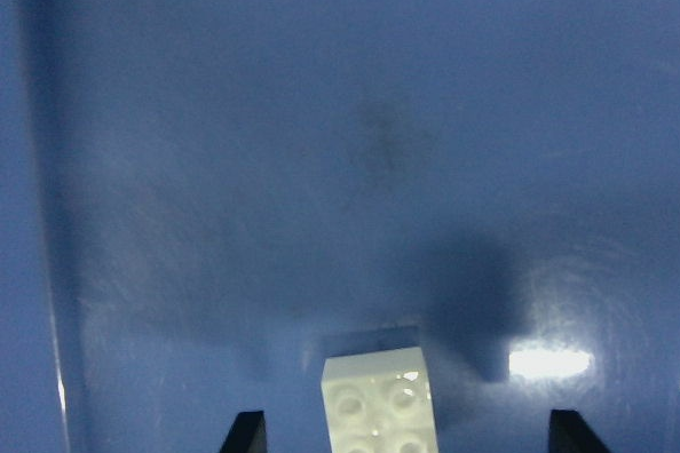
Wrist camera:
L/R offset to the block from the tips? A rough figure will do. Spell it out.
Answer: One centimetre to the left.
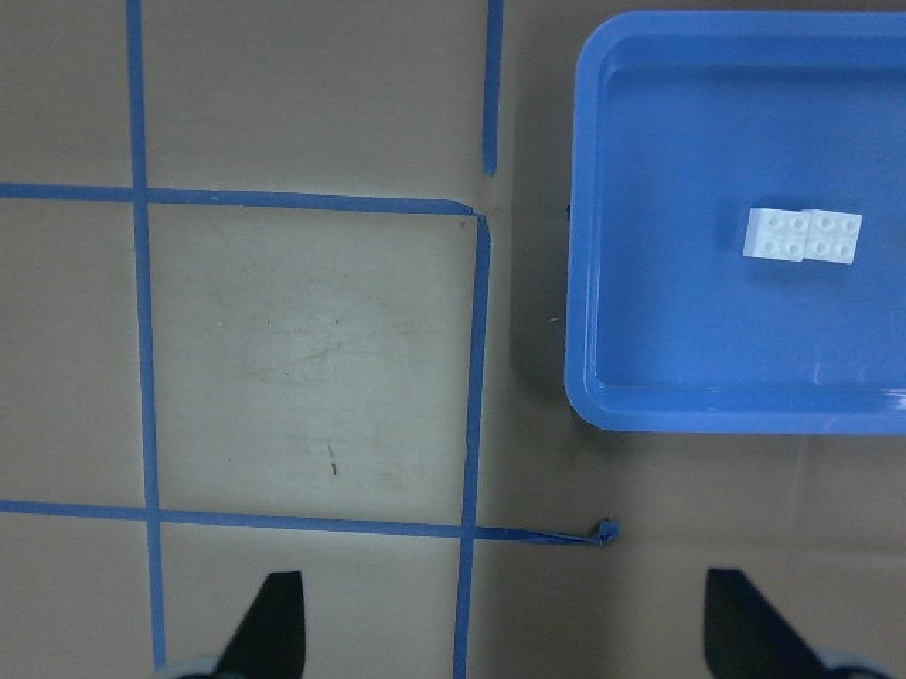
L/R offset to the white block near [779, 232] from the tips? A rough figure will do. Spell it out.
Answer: Twenty centimetres to the right.
